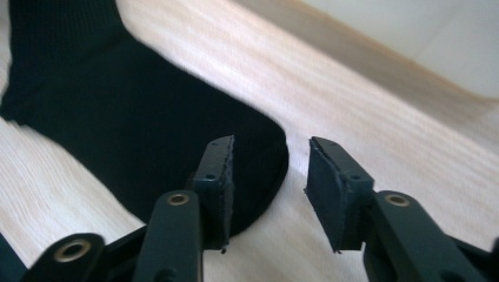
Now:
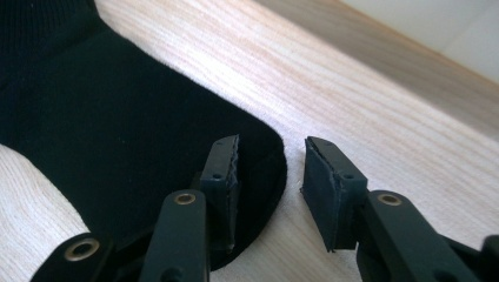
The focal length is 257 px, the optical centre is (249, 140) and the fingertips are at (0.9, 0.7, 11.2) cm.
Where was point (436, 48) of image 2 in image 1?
[410, 56]
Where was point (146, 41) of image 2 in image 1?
[165, 47]
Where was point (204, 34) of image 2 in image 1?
[216, 42]
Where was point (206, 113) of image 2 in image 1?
[219, 108]
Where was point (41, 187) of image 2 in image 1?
[74, 173]
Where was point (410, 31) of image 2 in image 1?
[389, 42]
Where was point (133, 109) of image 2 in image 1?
[155, 105]
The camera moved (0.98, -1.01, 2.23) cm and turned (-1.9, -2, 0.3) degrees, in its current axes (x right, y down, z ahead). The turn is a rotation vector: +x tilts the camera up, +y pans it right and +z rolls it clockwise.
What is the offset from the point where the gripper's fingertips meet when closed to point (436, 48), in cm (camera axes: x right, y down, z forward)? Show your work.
Same point in image 1: (410, 56)
Lens distortion: small, but the parallax is too slight for a reliable depth
Depth by eye: about 11.8 cm
Right of the camera = (x - centre x) * depth / focal length = (436 - 249) * 11.8 / 257 = 8.6 cm
Down from the camera = (y - centre y) * depth / focal length = (48 - 140) * 11.8 / 257 = -4.2 cm
From the fingertips = (right, down, depth) - fingertips = (8.6, -4.2, 11.8) - (0.9, 0.7, 11.2) = (7.7, -4.9, 0.6) cm
Between the fingers? no
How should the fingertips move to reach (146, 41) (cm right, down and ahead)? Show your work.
Same point in image 1: (165, 47)
Lens distortion: small
With the camera's turn undone = (165, 47) rotated by (1.9, 2, -0.3) degrees = (173, 39)
Shift in x = 173 - 146 = 27 px
Pixels from centre = 173 - 249 = -76 px
Depth = (focal length * move right - pixels from centre * move ahead) / shift = (257 * 0.98 - (-76) * 2.23) / 27 = (251.86 - (-169.48)) / 27 = 421.34 / 27 = 15.6 cm
Right of the camera = (x - centre x) * depth / focal length = (146 - 249) * 15.6 / 257 = -6.3 cm
Down from the camera = (y - centre y) * depth / focal length = (41 - 140) * 15.6 / 257 = -6.0 cm
From the fingertips = (right, down, depth) - fingertips = (-6.3, -6.0, 15.6) - (0.9, 0.7, 11.2) = (-7.2, -6.7, 4.4) cm
Between the fingers? no
